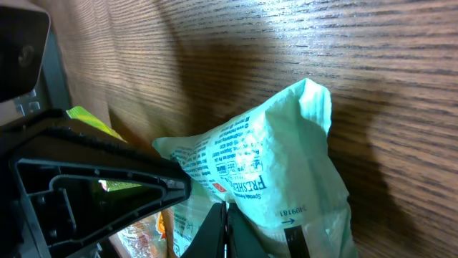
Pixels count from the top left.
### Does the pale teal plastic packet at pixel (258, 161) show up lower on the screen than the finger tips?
no

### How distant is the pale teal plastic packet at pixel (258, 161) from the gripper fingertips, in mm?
38 millimeters

